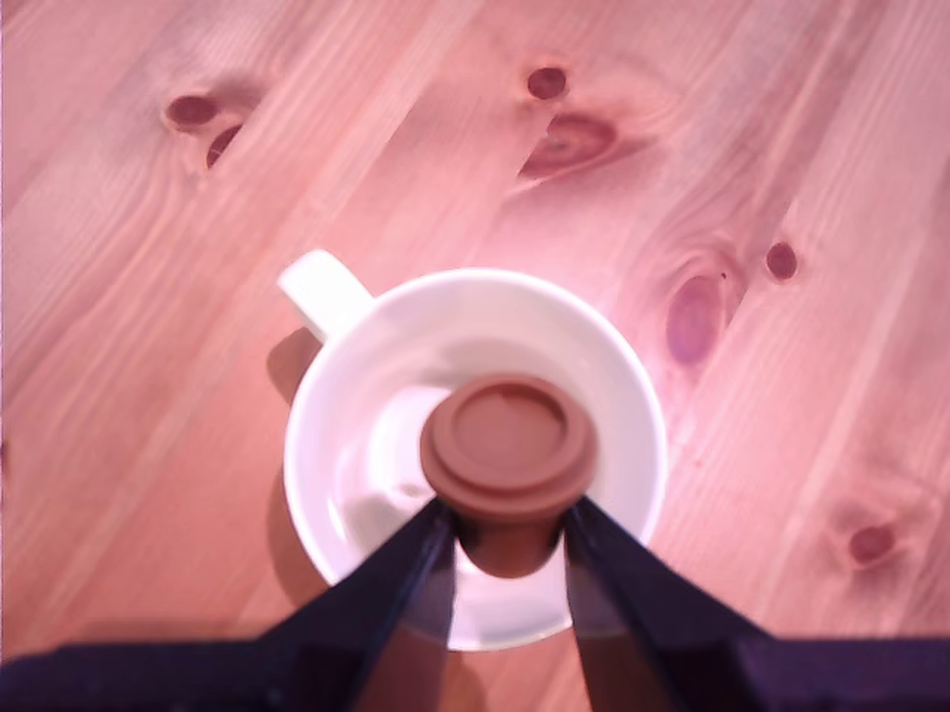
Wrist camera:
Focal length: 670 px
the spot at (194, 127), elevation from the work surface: 0 millimetres
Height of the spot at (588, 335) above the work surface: 77 millimetres
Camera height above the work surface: 223 millimetres
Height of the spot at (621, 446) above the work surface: 72 millimetres
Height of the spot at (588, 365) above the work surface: 71 millimetres
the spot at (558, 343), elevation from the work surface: 70 millimetres
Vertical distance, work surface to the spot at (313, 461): 74 millimetres
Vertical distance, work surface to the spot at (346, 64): 0 millimetres
